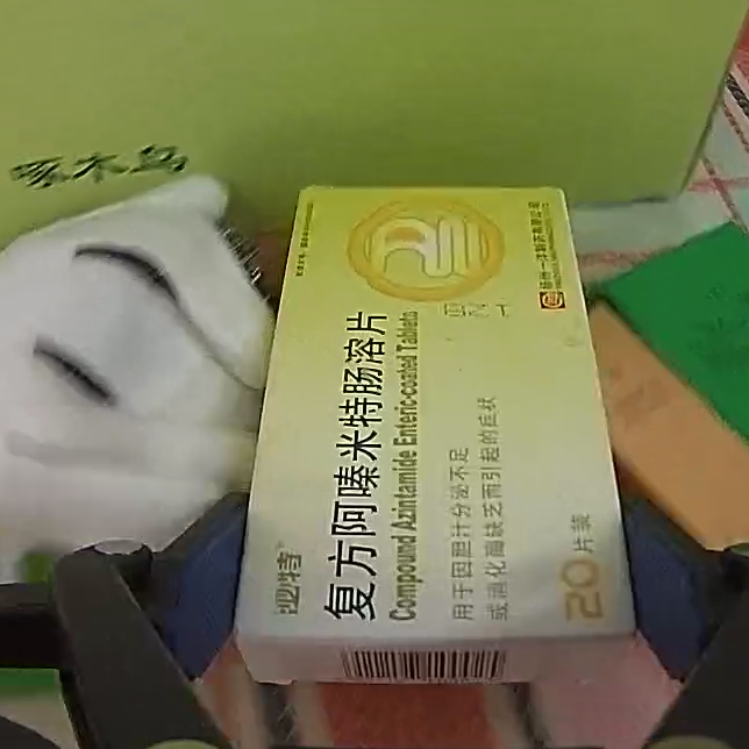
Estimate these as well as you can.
Prompt: What's the distance from my viewpoint to the yellow medicine carton at [435, 501]?
Response: 137 mm, roughly.

Prompt: I'm wondering whether the yellow medicine carton at [435, 501] is less wide than 80 mm. (Y/N)
Response: Y

